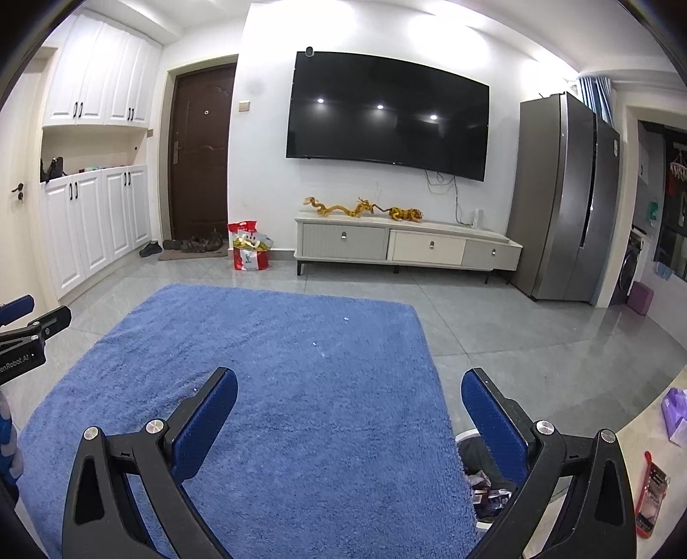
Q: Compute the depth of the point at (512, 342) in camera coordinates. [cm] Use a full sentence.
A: From the viewpoint of this photo, the point at (512, 342) is 123.8 cm away.
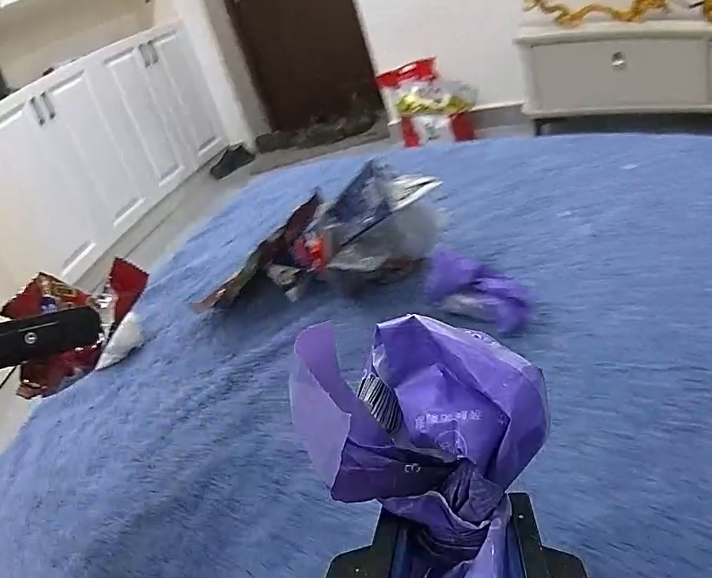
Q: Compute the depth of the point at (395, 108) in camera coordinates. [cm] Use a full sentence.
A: From the viewpoint of this photo, the point at (395, 108) is 196.6 cm away.
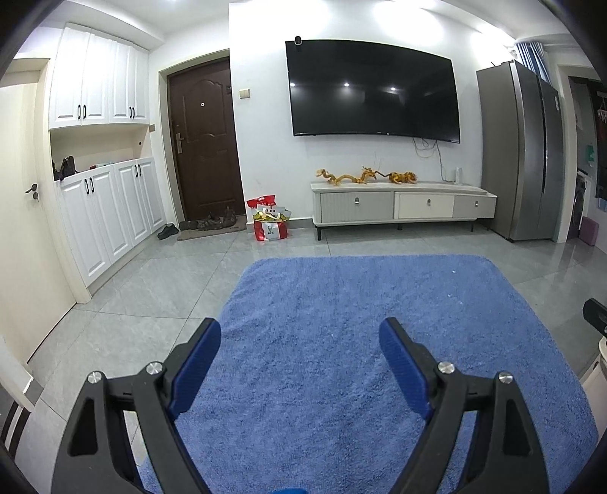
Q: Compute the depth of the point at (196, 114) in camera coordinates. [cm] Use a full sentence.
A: From the viewpoint of this photo, the point at (196, 114) is 212.4 cm away.
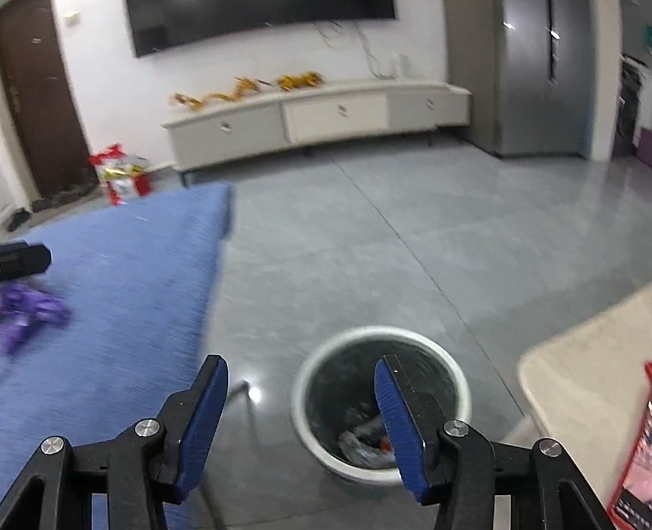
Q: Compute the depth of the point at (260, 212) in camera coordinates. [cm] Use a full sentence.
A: From the viewpoint of this photo, the point at (260, 212) is 141.4 cm away.
